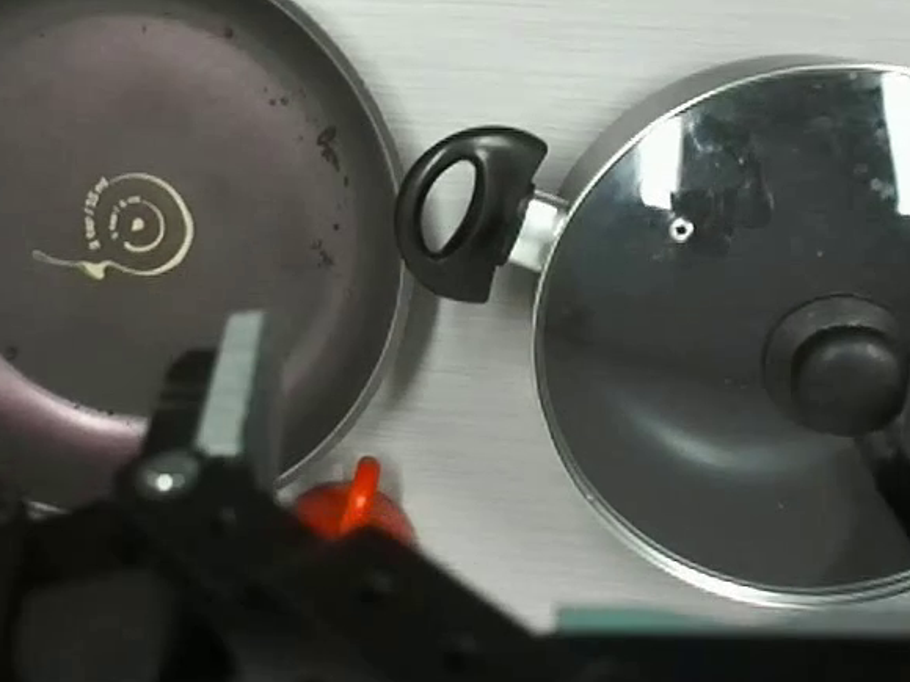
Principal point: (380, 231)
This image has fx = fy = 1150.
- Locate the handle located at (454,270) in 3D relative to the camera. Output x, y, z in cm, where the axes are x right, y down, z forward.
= [3.9, 2.0, 53.7]
